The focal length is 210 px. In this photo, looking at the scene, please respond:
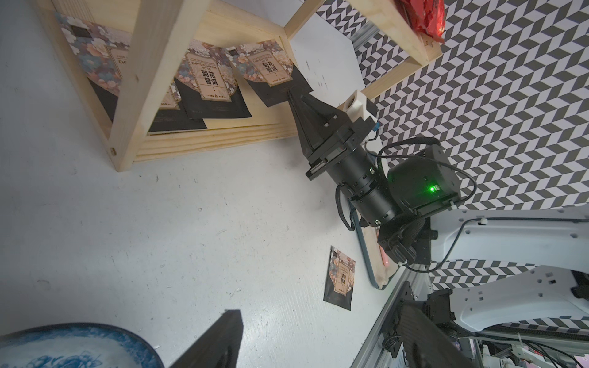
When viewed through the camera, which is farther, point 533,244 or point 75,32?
point 533,244

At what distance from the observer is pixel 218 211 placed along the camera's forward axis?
0.805 ft

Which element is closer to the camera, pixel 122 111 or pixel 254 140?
pixel 122 111

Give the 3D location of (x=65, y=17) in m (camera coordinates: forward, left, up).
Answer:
(0.175, 0.208, 0.142)

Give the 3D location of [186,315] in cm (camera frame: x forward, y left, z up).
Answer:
(20.0, 12.2, -10.9)

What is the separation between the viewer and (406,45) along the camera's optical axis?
7.99 inches

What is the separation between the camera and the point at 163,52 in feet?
0.31

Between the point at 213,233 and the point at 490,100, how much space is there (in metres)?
0.74

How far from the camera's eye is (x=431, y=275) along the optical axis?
779 mm

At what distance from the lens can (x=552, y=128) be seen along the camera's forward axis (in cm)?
50.3

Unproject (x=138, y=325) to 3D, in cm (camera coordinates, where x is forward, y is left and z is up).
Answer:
(17.4, 14.7, -10.3)

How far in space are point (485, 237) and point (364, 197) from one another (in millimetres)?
163

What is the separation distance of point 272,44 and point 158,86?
24.4 cm

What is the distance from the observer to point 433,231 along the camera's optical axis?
0.935 ft

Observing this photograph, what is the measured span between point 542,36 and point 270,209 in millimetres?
733

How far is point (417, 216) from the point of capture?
0.889 feet

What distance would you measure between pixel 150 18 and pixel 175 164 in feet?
0.52

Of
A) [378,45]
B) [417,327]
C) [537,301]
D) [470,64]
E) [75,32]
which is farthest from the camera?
[378,45]

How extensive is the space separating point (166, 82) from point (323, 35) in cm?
58.0

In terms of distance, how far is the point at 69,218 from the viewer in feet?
0.52

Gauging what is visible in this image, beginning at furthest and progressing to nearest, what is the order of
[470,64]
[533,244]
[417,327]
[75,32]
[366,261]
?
1. [470,64]
2. [366,261]
3. [533,244]
4. [75,32]
5. [417,327]

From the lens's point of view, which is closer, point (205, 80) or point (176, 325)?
point (176, 325)

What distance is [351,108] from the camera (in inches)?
12.16
